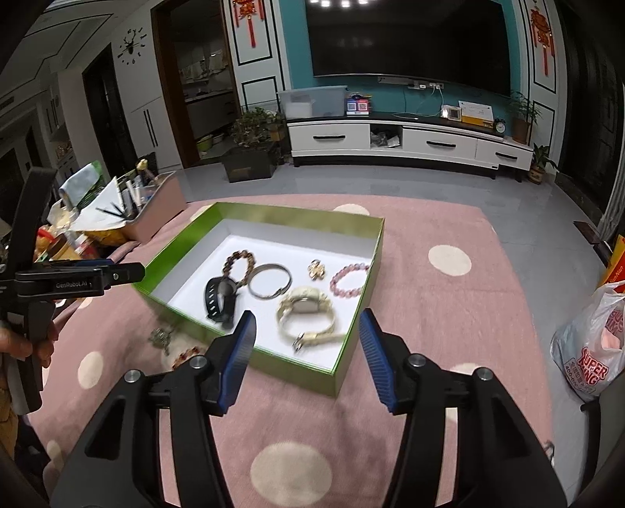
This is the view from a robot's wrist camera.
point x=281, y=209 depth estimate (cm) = 34.2
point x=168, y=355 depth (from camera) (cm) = 24.8
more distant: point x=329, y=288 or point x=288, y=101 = point x=288, y=101
